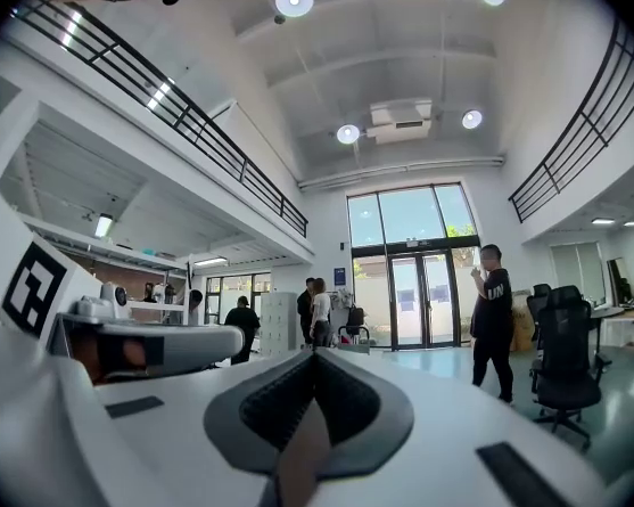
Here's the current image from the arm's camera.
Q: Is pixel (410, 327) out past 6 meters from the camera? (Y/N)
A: N
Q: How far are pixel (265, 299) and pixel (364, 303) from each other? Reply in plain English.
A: From pixel (265, 299) to pixel (364, 303) it is 2.74 meters.
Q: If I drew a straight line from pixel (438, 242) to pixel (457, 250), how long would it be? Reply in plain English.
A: Straight-line distance, pixel (438, 242) to pixel (457, 250): 0.57 meters.
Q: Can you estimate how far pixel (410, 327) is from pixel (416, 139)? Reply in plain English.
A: distance from pixel (416, 139) to pixel (410, 327) is roughly 5.59 meters
